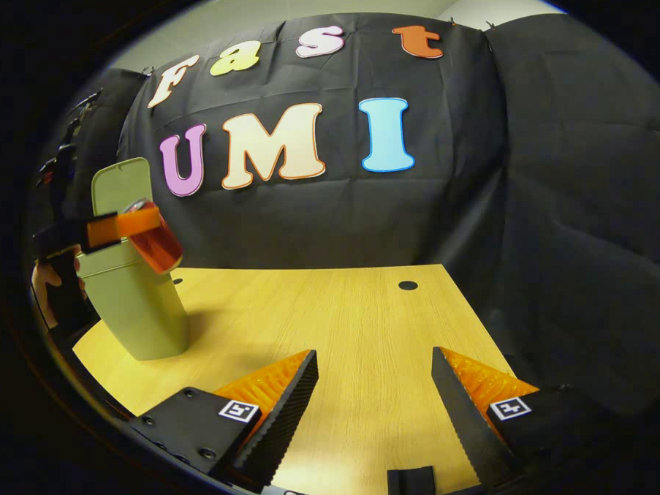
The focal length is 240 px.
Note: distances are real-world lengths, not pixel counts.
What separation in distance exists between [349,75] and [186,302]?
3.523 ft

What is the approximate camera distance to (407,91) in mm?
635

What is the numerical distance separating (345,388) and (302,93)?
989 mm

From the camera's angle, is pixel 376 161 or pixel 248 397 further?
pixel 376 161

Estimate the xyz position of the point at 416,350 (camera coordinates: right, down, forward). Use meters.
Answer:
(0.173, 0.247, 0.419)

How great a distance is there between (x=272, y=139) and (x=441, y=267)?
2.701 ft

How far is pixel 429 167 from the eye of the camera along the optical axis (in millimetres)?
714

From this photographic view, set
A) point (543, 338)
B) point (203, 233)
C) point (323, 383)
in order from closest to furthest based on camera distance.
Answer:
point (323, 383) < point (543, 338) < point (203, 233)

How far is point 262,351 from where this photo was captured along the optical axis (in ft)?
1.521

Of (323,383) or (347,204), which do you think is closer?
(323,383)

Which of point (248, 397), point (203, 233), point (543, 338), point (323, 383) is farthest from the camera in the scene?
point (203, 233)

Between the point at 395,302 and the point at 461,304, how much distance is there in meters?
0.189

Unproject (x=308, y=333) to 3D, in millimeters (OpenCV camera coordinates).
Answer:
(-57, 230, 524)

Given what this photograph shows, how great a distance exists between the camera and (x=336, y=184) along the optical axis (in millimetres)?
782

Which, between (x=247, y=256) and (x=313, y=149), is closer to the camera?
(x=313, y=149)

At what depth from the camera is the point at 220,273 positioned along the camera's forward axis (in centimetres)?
90.6

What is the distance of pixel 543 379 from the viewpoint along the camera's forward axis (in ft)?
1.531

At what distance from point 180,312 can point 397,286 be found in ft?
2.181

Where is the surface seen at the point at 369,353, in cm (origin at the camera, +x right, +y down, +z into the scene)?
(7.4, 25.1, 43.5)

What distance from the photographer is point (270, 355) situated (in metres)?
0.450

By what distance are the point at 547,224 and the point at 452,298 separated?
450 mm

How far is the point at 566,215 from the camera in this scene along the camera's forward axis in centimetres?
42.5

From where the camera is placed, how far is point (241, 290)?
76.0 centimetres
